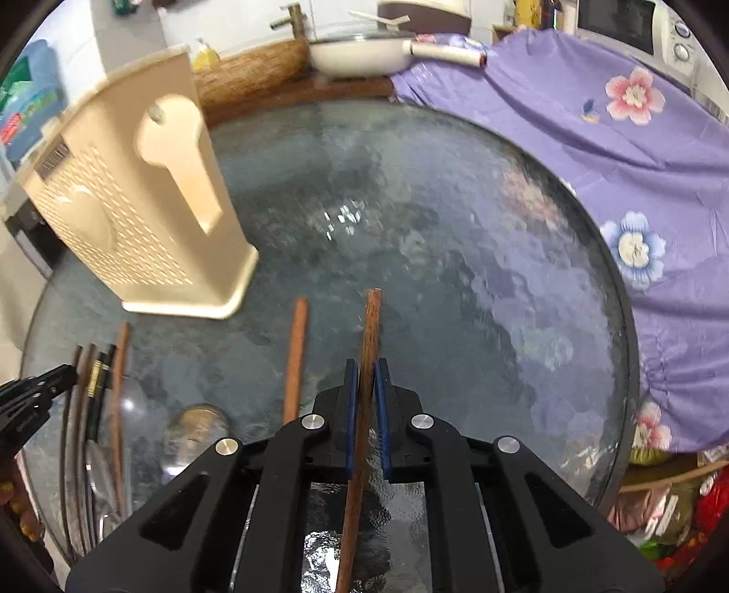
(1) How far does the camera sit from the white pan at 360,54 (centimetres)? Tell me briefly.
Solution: The white pan at 360,54 sits about 47.3 cm away.
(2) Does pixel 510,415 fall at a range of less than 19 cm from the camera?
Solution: Yes.
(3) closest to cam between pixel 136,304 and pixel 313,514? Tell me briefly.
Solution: Pixel 313,514, by the look of it.
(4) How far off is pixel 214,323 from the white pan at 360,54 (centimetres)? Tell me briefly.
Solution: I'd say 65.7 cm.
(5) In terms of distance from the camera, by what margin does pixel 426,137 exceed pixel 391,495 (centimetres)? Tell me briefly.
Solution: Pixel 426,137 sits 20.1 cm further back.
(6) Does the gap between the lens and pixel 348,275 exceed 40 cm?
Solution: No.
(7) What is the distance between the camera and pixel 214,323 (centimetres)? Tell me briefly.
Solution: 17.0 cm.
